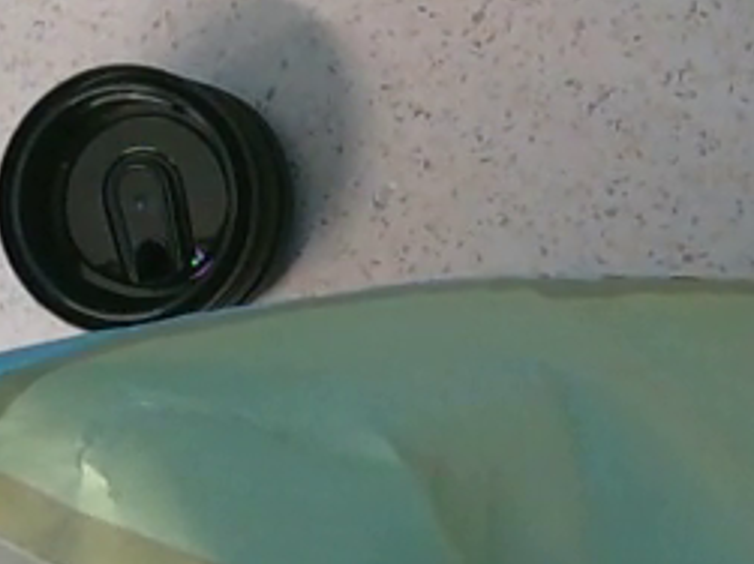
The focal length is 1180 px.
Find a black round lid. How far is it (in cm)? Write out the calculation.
Position in the image: (142, 181)
Edge pixels: (1, 219), (287, 162)
Apparent span = sqrt((287 - 1)^2 + (219 - 162)^2) = 292 px
Actual span: about 9.7 cm
Distance from the camera = focal length * actual span / apparent span = 1180 * 9.7 / 292 = 39.2 cm
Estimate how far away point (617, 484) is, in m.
0.13
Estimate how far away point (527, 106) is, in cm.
40.0
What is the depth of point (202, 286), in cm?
38.8
